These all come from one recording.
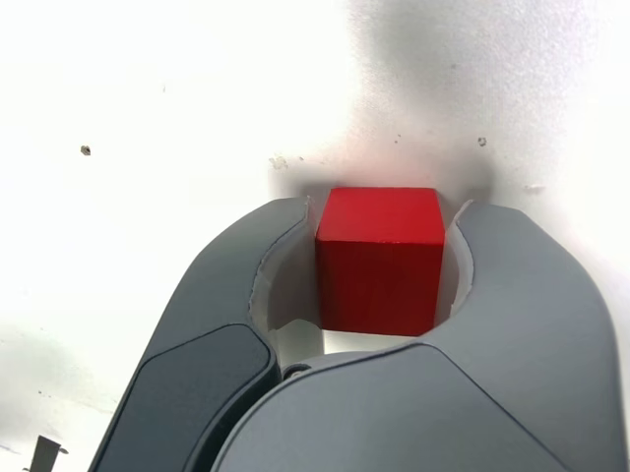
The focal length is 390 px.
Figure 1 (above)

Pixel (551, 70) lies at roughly 0.118 metres from the camera.
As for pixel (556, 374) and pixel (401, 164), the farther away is pixel (401, 164).
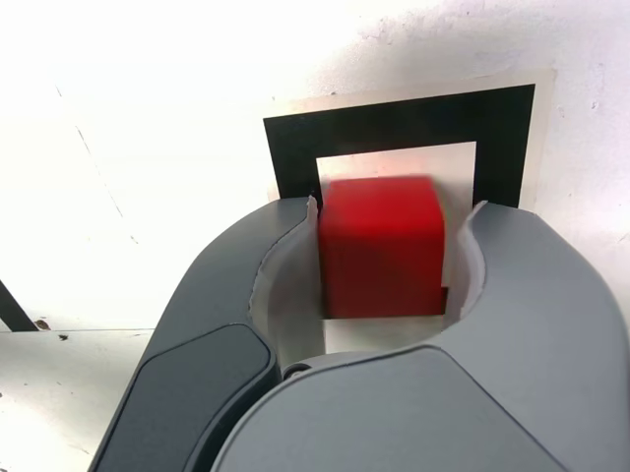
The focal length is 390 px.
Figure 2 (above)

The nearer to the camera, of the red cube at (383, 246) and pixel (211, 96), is the red cube at (383, 246).
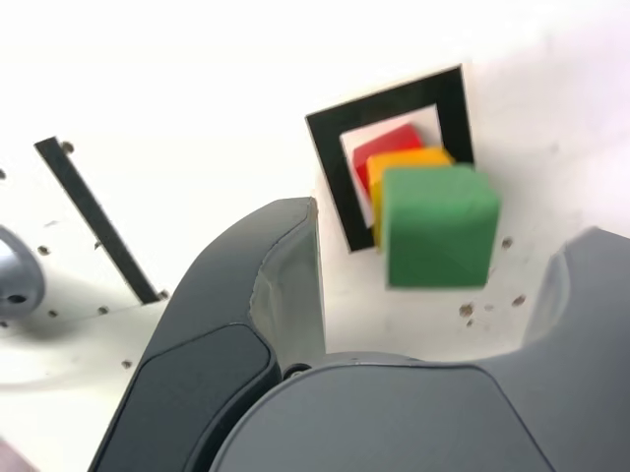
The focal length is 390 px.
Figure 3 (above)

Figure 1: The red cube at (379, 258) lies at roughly 0.114 metres from the camera.
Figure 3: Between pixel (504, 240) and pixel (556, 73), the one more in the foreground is pixel (556, 73).
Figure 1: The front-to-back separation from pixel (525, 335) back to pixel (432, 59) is 0.060 metres.
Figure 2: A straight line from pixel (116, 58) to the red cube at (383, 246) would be 0.120 metres long.
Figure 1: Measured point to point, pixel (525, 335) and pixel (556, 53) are 0.098 metres apart.
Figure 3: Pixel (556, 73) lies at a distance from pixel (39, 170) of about 0.350 metres.
